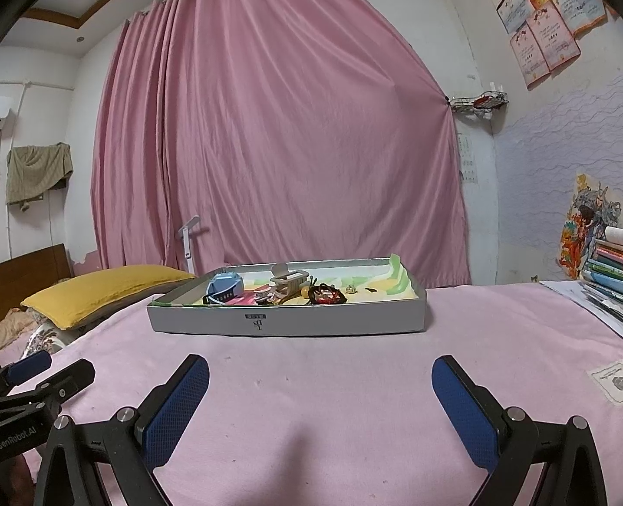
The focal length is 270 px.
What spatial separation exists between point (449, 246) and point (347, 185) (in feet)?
1.990

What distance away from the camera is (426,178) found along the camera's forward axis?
47.47 inches

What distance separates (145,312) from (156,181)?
4.474ft

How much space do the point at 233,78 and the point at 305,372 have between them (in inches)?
63.08

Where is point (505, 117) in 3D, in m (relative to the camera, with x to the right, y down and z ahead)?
(0.939, -0.710, 0.936)

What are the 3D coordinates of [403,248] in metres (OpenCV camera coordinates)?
(0.457, -0.026, 1.284)

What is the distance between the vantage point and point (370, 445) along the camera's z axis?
126 millimetres

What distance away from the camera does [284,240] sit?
4.597 ft

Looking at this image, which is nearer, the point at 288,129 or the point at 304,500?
the point at 304,500

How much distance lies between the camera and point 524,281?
0.953 metres

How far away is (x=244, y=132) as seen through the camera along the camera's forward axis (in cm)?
132.4

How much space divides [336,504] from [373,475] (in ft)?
0.087

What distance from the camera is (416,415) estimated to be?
0.471 ft

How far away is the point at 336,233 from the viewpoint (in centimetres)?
134.6

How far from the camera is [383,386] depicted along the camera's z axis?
0.595 feet

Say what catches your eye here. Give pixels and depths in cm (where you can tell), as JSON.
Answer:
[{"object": "shallow grey box", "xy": [325, 320], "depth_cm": 26.7}, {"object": "blue watch", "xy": [225, 287], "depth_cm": 41.6}, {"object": "white label", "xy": [618, 381]}, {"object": "beige hair clip", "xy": [288, 281], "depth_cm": 39.5}, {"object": "yellow pillow", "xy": [103, 290], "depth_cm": 60.1}]

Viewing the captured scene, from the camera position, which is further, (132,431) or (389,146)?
(389,146)

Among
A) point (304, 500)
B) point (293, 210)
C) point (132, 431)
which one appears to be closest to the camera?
point (132, 431)
